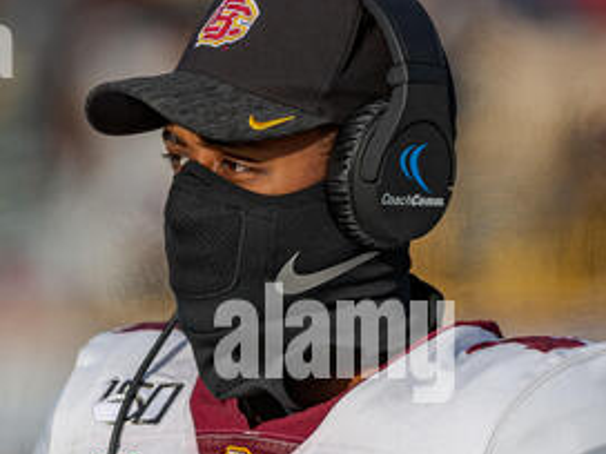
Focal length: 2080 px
Less than 2 meters from the camera: is that where the black headphone ear cup is?
[A] Yes [B] No
Answer:
[A]
is the cap brim further away than 2 meters from cam
[A] No [B] Yes
Answer:
[A]
Report the point-to-point distance between the black headphone ear cup at column 346, row 174 and the black balaclava at column 257, row 259.
[A] 0.05 meters [B] 0.09 meters
Answer:
[B]
Tell me how far into the scene the black balaclava sits, measured from the camera.
[A] 1.47 meters [B] 2.51 meters
Answer:
[A]
please estimate depth for the surface at column 382, row 354
[A] 0.46 meters [B] 0.83 meters [C] 1.48 meters [D] 2.66 meters
Answer:
[C]
